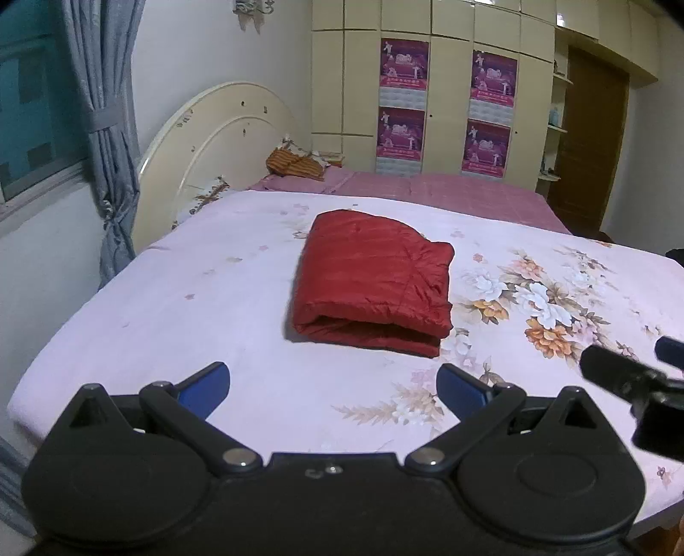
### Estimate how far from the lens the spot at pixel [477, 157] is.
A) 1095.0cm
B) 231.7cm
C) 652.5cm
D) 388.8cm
B) 231.7cm

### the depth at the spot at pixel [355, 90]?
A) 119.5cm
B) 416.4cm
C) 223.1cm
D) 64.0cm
C) 223.1cm

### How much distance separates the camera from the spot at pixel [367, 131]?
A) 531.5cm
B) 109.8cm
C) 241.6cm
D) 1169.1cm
C) 241.6cm

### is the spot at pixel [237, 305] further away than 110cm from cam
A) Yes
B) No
B) No

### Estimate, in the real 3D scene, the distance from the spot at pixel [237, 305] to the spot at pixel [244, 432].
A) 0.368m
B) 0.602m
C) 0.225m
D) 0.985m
C) 0.225m

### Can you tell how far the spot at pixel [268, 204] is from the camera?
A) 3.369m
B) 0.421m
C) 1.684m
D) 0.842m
D) 0.842m

